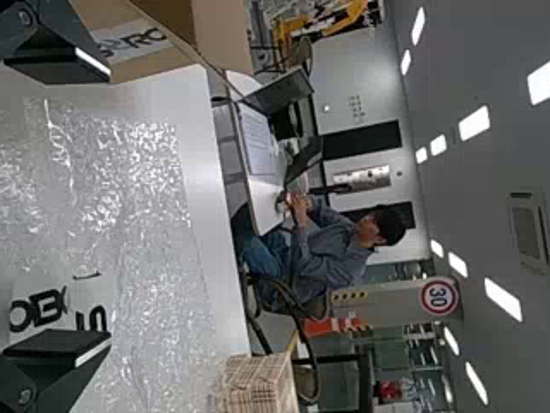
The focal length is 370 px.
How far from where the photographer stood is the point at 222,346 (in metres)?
0.553

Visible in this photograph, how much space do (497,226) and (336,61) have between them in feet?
15.042

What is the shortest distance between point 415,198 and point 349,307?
100.63 inches

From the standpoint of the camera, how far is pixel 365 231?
2137 mm

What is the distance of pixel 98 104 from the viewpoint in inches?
14.48

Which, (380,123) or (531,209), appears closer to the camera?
(531,209)

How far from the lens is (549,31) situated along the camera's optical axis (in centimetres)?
294.2

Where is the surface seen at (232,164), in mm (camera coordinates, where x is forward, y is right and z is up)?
(2790, -313, 314)

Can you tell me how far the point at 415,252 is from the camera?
25.170 ft

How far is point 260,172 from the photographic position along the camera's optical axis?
133.2 cm

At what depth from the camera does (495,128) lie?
13.609 feet

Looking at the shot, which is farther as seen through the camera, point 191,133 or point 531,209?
point 531,209

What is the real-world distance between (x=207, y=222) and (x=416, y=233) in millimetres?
7677

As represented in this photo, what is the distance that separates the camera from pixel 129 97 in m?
0.424

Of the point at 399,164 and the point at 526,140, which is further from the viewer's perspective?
the point at 399,164

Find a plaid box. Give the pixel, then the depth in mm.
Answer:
(260, 382), 474 mm

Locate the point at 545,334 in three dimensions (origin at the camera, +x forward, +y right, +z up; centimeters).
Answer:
(373.4, 277.4, -131.5)

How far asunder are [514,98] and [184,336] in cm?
423.8
